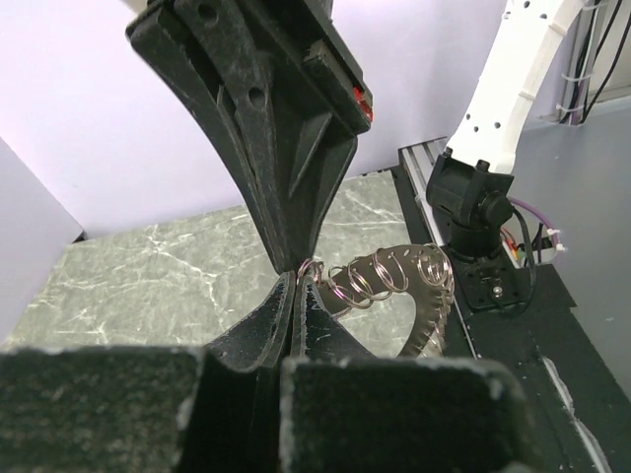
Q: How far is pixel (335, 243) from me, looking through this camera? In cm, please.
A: 61.5 cm
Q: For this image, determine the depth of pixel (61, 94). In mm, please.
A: 658 mm
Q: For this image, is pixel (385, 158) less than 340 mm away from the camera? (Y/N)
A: N
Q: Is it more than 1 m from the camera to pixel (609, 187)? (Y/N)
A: N
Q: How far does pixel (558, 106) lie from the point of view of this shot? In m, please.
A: 0.680 m
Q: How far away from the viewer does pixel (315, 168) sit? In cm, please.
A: 19.0 cm
